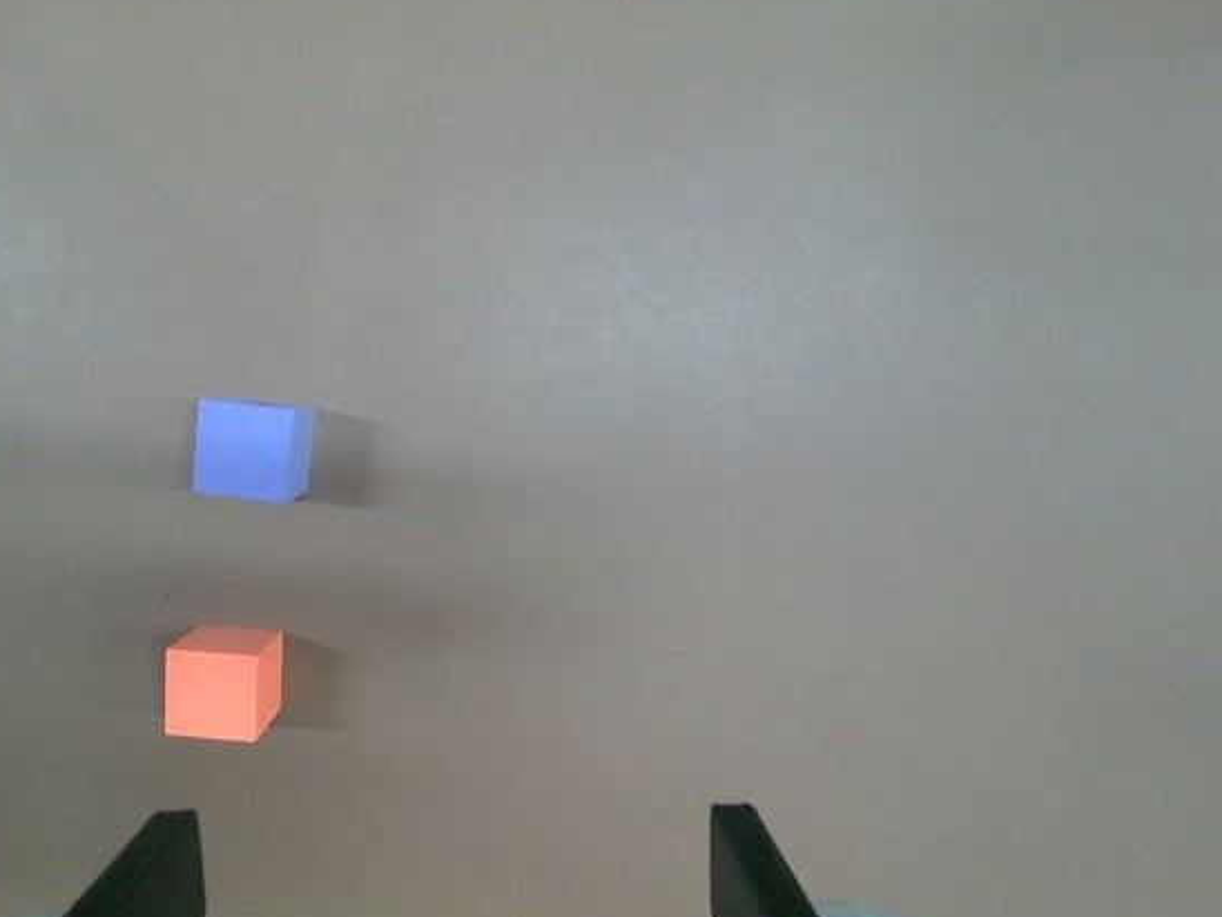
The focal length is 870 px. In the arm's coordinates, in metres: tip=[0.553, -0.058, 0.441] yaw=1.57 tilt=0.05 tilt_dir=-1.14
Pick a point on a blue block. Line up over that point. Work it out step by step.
Blue block: at (253, 447)
Spot straight below the gripper: (519, 506)
Error right in the image ≈ -0.165 m
Error up in the image ≈ 0.047 m
Image right, in the arm's axes = (cos(yaw), sin(yaw)) = (cos(1.57), sin(1.57)) = (0.001, 1.000)
Image up, in the arm's axes = (-sin(yaw), cos(yaw)) = (-1.000, 0.001)
Move = error right · image right + error up · image up = -0.165 · (0.001, 1.000) + 0.047 · (-1.000, 0.001) = (-0.047, -0.165) m
Target = tip + move = (0.553, -0.058) + (-0.047, -0.165) = (0.506, -0.223) m
Distance to move = √((-0.047)² + (-0.165)²) = 0.172 m
Already lined up (within 0.02 m)? 0.172 ≥ 0.02, so no
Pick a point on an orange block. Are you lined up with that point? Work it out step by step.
Orange block: at (224, 670)
Spot straight below the gripper: (519, 506)
Error right in the image ≈ -0.195 m
Error up in the image ≈ -0.100 m
Image right, in the arm's axes = (cos(yaw), sin(yaw)) = (cos(1.57), sin(1.57)) = (0.001, 1.000)
Image up, in the arm's axes = (-sin(yaw), cos(yaw)) = (-1.000, 0.001)
Move = error right · image right + error up · image up = -0.195 · (0.001, 1.000) + (-0.100) · (-1.000, 0.001) = (0.100, -0.195) m
Target = tip + move = (0.553, -0.058) + (0.100, -0.195) = (0.653, -0.253) m
Distance to move = √(0.100² + (-0.195)²) = 0.219 m
Lined up (within 0.02 m)? 0.219 ≥ 0.02, so no
